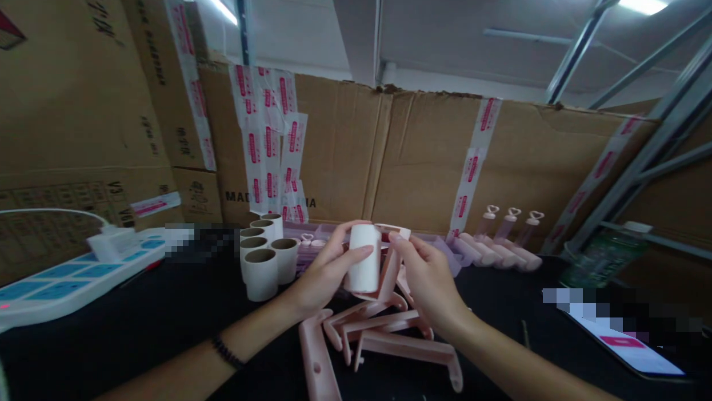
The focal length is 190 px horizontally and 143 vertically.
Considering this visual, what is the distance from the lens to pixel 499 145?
420 mm

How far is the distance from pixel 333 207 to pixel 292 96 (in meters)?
0.334

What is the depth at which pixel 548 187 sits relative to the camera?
458 mm

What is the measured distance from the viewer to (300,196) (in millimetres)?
507

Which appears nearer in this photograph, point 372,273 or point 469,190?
point 372,273

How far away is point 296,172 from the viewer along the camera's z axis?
0.480 m

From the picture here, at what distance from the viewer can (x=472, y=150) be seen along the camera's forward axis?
0.436m

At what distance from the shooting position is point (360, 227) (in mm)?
249

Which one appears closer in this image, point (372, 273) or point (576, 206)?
point (372, 273)

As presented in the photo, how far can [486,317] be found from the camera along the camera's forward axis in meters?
0.566

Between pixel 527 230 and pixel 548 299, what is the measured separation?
19.8 centimetres

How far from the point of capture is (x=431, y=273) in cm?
18.7

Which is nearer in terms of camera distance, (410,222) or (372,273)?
(372,273)

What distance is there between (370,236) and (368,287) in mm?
76

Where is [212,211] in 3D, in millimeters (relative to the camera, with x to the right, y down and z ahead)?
(-381, 42, 539)

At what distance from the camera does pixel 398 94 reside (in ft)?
1.304

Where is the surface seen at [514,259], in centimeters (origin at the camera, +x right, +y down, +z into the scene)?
(39.3, 19.2, 41.8)

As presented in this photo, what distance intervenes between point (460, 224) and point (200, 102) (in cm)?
72.5

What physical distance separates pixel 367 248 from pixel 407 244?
4.8 cm

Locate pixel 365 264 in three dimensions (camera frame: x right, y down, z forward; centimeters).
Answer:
(1.2, 10.2, 22.0)

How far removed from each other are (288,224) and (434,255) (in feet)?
1.439
